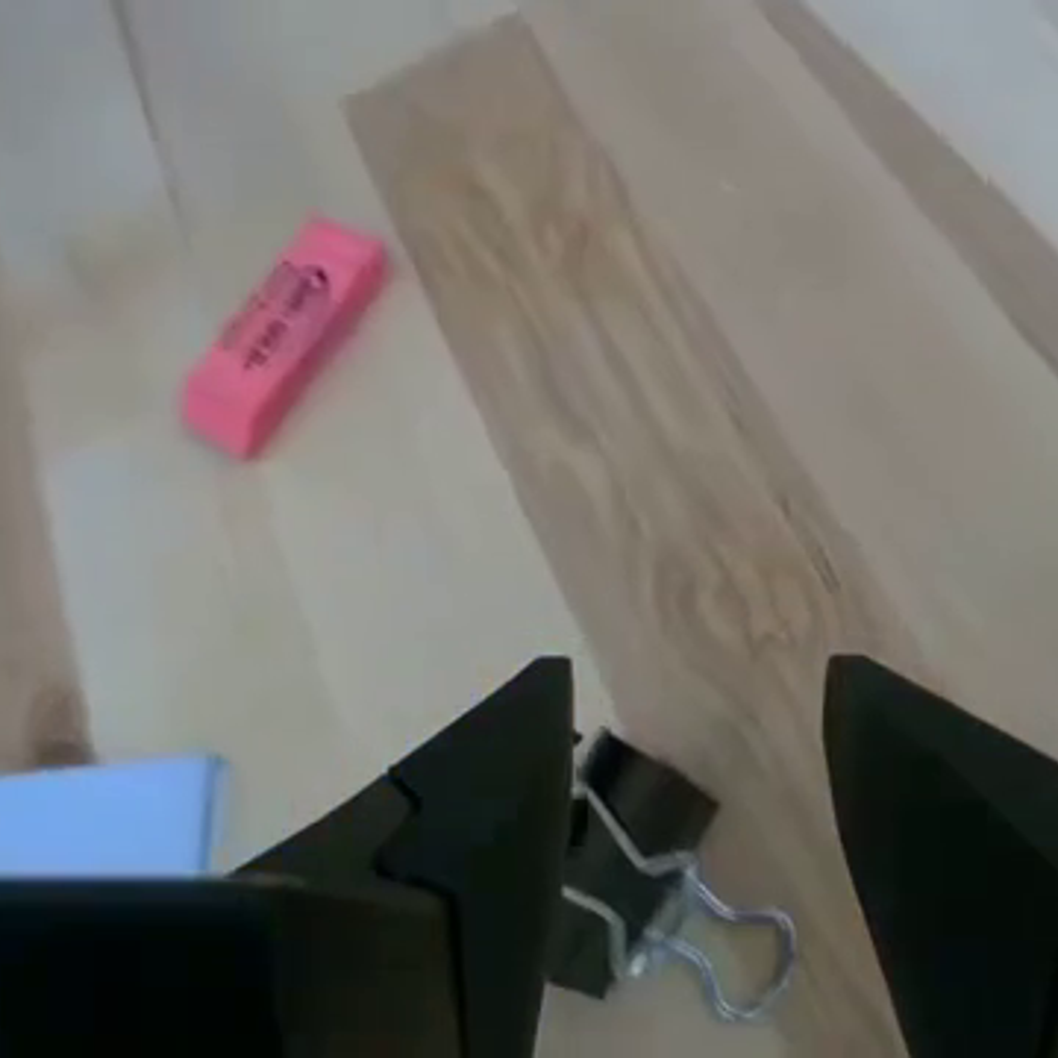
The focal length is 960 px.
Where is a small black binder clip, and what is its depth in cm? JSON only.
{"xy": [633, 886], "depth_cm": 13.0}
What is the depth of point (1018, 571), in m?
0.147
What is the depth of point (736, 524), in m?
0.159
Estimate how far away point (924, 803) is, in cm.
7.9
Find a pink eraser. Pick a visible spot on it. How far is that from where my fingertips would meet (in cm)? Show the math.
Where the fingertips would meet: at (705, 704), depth ≈ 11.0 cm
Pink eraser: at (289, 324), depth ≈ 18.5 cm
Ahead = object depth - fingertip depth = 18.5 - 11.0 = 7.5 cm
Right of the fingertips ≈ -7.4 cm
Down from the fingertips ≈ -6.1 cm
Distance = sqrt(ahead^2 + right^2 + down^2) = sqrt(7.5^2 + (-7.4)^2 + (-6.1)^2) = 12.2 cm
